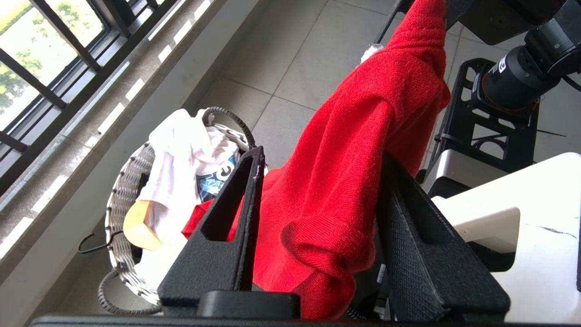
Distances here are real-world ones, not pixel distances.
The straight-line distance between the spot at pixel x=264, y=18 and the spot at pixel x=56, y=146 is 95.8 cm.
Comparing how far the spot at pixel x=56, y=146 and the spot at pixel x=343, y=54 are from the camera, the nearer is the spot at pixel x=56, y=146.
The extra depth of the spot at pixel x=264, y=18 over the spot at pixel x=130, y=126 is 47.9 cm.
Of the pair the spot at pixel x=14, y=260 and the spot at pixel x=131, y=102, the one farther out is the spot at pixel x=131, y=102.
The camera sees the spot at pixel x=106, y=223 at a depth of 59.8 cm.
